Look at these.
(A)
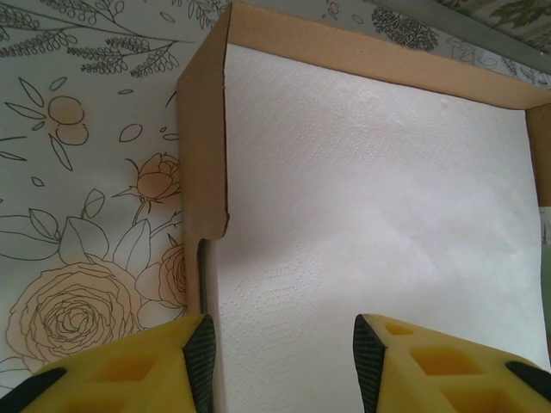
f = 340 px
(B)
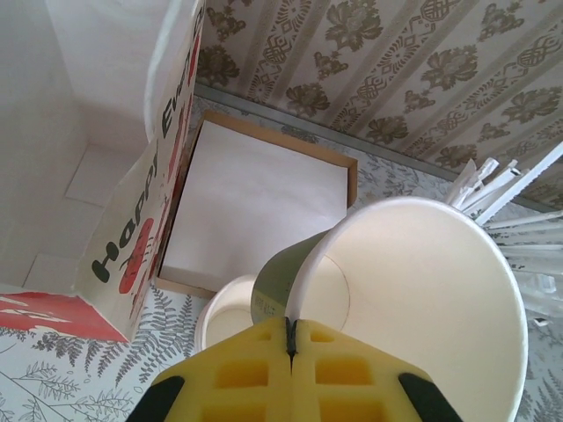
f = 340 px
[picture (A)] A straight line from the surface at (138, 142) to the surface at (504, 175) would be 19 centimeters long.
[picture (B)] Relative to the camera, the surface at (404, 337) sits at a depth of 15 centimeters.
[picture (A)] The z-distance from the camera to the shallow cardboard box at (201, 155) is 11 centimeters.
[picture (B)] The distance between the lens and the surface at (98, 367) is 32 centimeters.
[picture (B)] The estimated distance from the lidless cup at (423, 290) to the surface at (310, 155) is 33 centimeters.
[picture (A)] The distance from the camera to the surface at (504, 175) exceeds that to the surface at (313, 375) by 7 centimeters.
